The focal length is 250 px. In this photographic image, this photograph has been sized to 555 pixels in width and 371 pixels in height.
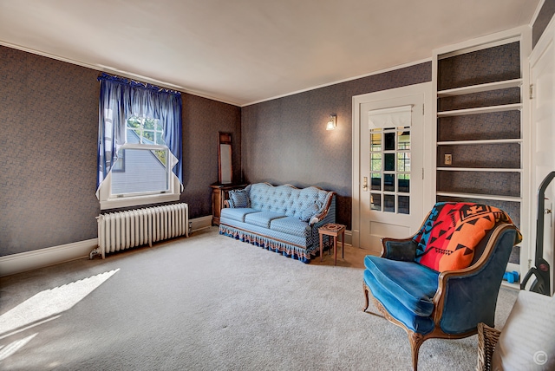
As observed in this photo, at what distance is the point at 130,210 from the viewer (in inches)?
157

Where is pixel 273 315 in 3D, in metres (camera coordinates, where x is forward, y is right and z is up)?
(2.21, -0.03, -1.16)

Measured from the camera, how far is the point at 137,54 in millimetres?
3113

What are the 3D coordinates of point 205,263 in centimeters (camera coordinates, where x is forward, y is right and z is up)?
(332, -97, -106)

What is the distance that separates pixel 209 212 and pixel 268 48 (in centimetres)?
341

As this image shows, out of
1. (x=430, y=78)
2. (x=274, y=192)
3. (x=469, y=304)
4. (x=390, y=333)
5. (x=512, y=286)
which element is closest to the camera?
(x=469, y=304)

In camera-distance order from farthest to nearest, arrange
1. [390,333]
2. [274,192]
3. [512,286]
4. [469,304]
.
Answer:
[274,192], [512,286], [390,333], [469,304]

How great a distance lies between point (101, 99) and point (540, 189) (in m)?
4.92

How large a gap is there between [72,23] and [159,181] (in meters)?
2.53

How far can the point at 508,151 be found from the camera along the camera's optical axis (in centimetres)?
275

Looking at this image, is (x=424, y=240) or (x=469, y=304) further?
(x=424, y=240)

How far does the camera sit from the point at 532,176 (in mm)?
2453

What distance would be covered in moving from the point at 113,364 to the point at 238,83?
13.0 feet

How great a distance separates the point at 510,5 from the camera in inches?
86.4

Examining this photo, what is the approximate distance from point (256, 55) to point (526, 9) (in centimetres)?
271

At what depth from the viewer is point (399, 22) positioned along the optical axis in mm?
2445

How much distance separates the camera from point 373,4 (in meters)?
2.17

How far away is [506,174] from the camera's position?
2766 millimetres

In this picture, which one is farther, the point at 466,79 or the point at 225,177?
the point at 225,177

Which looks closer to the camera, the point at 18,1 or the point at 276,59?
the point at 18,1

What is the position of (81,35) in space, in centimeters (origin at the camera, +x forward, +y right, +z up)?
(266, -211, 162)

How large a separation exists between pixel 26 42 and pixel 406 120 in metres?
4.81

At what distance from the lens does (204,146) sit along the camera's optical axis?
16.6 feet
